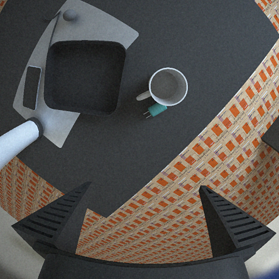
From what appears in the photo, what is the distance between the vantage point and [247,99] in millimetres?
1170

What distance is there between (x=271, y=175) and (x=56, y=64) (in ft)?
9.007

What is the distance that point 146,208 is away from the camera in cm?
181.9

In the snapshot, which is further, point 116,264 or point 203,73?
point 203,73

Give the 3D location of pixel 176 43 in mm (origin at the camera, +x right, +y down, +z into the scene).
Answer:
(100, -263, 323)

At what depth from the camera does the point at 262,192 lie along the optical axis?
1696mm

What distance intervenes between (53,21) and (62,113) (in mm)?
317

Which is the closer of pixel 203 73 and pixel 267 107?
pixel 203 73

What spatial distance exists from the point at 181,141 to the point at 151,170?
142mm

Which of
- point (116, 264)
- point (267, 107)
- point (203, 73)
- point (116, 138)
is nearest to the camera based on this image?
point (116, 264)

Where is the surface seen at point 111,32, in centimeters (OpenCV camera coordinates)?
(-7.6, -29.6, 31.7)

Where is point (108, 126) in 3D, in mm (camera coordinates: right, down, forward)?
(-93, -41, 430)

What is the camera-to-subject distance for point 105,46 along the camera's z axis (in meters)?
0.333

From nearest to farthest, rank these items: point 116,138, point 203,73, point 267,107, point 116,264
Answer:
point 116,264 → point 203,73 → point 116,138 → point 267,107

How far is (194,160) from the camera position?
4.860 feet

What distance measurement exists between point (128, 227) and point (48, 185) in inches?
55.75

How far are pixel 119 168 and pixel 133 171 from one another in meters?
0.051

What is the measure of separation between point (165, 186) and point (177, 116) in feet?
4.585

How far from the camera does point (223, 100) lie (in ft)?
1.239

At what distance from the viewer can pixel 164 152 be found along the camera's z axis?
458mm

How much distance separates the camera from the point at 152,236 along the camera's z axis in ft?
7.105

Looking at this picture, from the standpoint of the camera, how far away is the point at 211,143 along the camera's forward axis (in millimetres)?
1390
